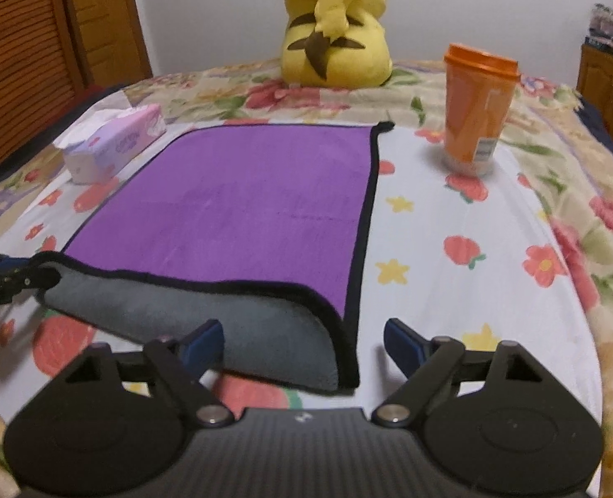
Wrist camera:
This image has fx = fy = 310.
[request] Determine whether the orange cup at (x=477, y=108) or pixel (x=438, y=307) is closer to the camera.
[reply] pixel (x=438, y=307)
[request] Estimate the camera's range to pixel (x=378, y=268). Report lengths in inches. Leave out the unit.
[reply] 8.4
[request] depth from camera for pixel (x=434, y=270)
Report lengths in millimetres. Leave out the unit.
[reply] 207
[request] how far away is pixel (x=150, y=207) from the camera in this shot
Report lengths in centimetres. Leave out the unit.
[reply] 28.6
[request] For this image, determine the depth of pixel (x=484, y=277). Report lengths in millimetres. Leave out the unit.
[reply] 198
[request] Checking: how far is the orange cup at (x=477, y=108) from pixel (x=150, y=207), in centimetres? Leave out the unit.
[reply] 34.0
